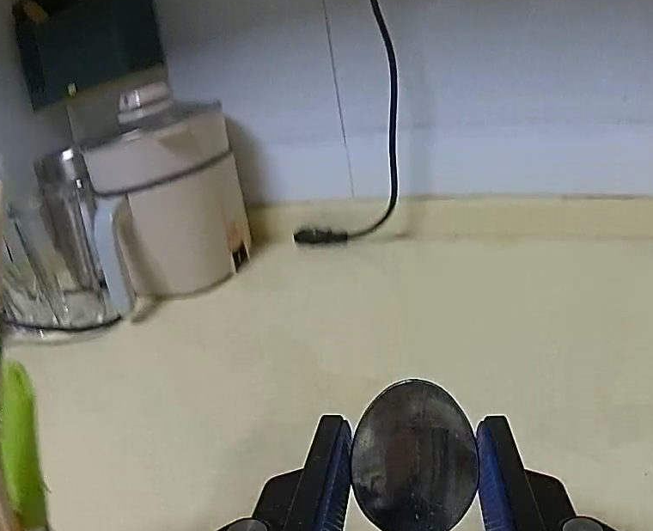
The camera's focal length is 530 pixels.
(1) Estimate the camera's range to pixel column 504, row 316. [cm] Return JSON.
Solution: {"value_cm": 40.4}
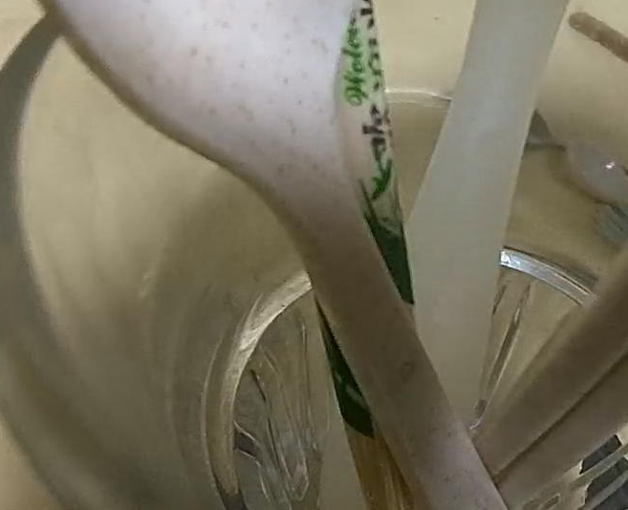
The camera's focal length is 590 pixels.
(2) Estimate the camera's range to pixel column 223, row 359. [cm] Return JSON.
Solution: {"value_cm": 14.3}
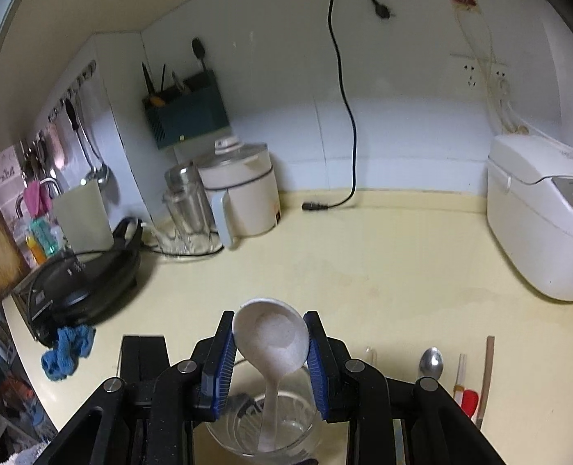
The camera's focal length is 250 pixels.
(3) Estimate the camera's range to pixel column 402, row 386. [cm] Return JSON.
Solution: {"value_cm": 7.0}
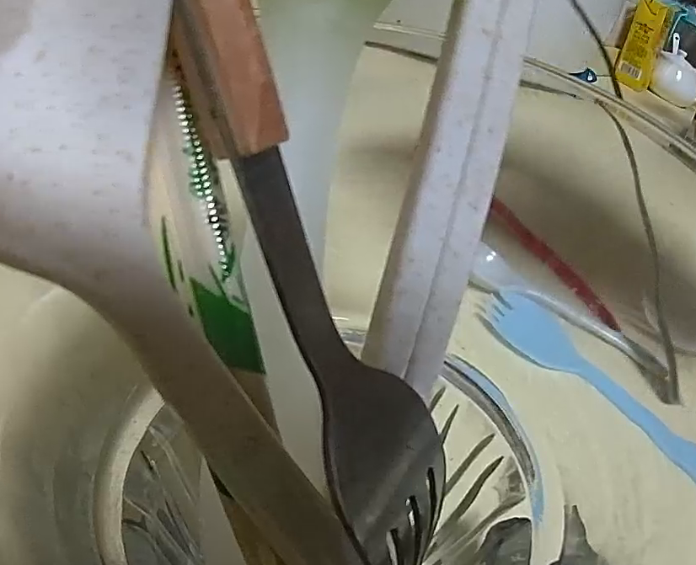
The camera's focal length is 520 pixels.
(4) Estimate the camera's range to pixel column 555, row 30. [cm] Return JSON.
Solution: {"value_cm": 36.9}
